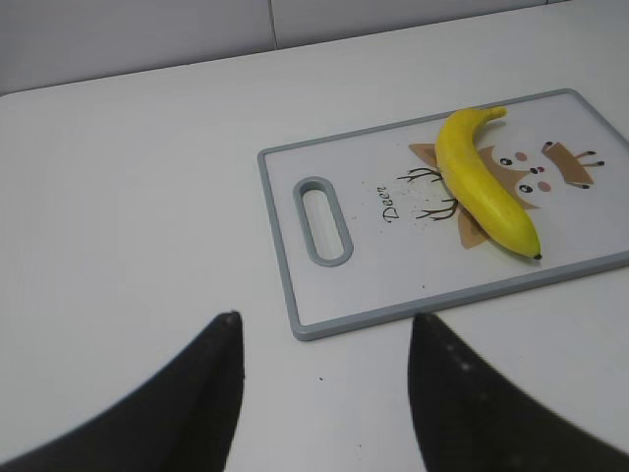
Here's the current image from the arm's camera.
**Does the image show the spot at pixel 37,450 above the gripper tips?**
No.

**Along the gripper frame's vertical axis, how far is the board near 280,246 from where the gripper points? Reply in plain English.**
Go 9.8 centimetres down.

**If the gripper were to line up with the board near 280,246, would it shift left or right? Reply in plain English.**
I'd say left.

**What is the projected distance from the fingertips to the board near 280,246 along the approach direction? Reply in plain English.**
Approx. 29.3 centimetres.

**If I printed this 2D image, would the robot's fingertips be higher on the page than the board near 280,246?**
No.

